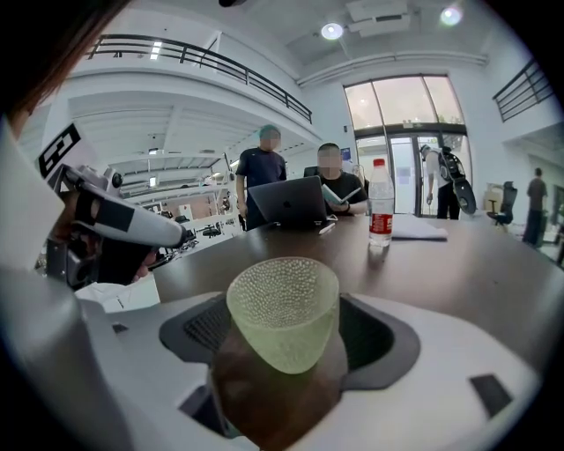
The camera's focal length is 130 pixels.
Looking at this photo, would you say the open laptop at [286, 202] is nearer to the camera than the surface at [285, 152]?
Yes
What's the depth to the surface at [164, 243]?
9.0 centimeters
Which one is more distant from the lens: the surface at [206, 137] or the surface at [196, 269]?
The surface at [206, 137]
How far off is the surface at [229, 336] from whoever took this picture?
14.1 centimeters
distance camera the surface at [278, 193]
51.8 centimeters
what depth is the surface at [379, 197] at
27.7 centimeters
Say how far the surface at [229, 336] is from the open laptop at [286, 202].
48.5 centimeters
